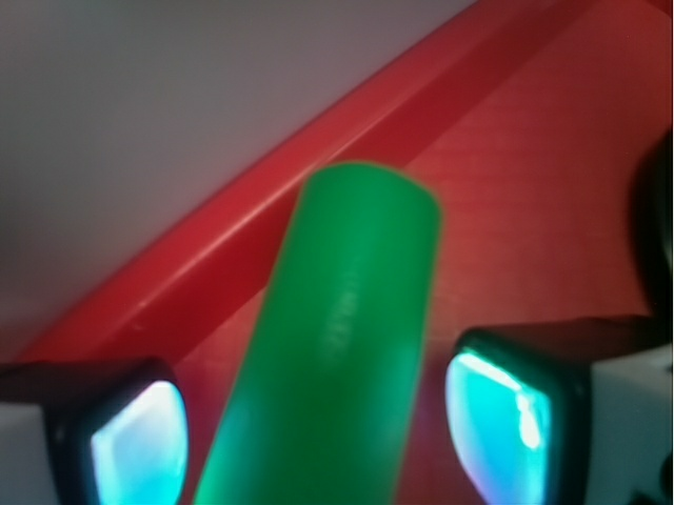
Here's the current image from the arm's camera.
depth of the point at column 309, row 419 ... 5 centimetres
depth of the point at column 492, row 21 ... 9 centimetres
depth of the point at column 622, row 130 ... 9 centimetres
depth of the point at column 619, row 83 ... 10 centimetres
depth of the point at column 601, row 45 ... 11 centimetres
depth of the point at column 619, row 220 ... 9 centimetres
